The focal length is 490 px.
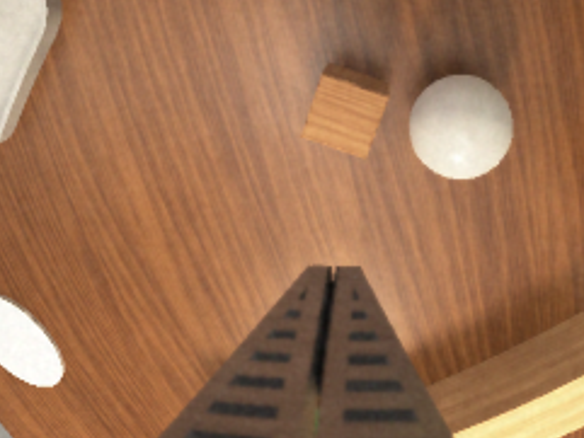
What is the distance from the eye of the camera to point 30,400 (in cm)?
37.3

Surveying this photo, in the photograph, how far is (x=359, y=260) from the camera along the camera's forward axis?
0.809ft

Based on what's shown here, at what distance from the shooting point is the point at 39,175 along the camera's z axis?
259mm

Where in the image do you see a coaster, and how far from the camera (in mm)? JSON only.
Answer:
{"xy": [18, 339], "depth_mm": 328}

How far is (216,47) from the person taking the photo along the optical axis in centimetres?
20.8

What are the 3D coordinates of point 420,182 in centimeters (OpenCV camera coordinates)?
(6.0, -1.7, 22.2)

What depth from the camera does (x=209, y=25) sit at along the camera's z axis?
0.20 m

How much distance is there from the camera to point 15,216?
27.7 centimetres

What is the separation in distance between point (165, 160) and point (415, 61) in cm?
13.0

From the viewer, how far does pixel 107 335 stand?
307 mm

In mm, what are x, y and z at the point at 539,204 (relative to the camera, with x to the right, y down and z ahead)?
(120, -4, 217)

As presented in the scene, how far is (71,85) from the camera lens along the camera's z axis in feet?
0.76

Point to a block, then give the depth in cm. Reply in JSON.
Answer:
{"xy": [345, 110], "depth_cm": 18.4}

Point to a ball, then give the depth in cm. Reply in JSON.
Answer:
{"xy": [461, 127], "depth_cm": 16.5}
